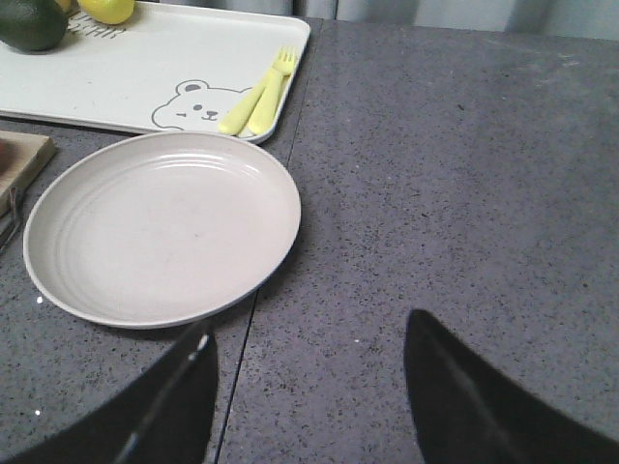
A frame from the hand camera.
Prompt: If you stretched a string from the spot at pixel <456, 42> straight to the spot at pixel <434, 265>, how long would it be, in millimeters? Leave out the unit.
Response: 382

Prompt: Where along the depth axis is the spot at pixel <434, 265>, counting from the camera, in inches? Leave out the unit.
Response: 14

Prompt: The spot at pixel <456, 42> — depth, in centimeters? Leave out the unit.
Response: 61

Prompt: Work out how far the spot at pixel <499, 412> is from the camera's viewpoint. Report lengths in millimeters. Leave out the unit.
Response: 73

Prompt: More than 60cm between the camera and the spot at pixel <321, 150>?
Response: No.

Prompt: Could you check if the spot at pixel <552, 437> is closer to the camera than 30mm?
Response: No.

